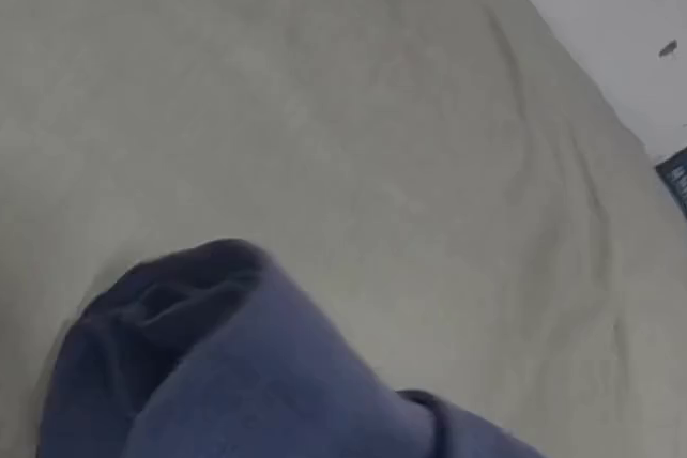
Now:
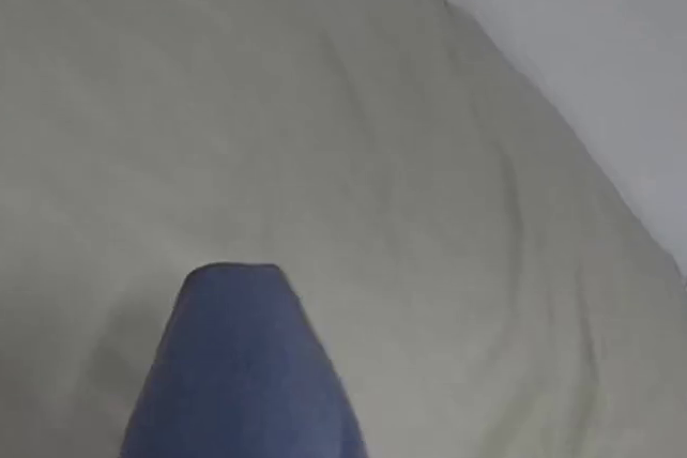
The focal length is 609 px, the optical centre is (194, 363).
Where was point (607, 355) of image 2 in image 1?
[600, 208]
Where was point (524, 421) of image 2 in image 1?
[544, 253]
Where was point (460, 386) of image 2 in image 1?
[483, 208]
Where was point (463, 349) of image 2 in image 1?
[479, 173]
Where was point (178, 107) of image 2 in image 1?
out of view
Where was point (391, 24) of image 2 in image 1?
out of view
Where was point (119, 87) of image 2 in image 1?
out of view
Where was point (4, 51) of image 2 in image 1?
out of view
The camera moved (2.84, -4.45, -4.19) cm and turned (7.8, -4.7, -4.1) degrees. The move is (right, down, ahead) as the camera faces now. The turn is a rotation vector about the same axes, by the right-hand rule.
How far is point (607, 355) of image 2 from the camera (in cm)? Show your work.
In image 1: (600, 208)
Lens distortion: too large to triangulate
Depth by eye ≈ 49.2 cm
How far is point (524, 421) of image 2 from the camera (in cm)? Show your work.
In image 1: (544, 253)
Lens distortion: too large to triangulate
Depth by eye ≈ 35.7 cm
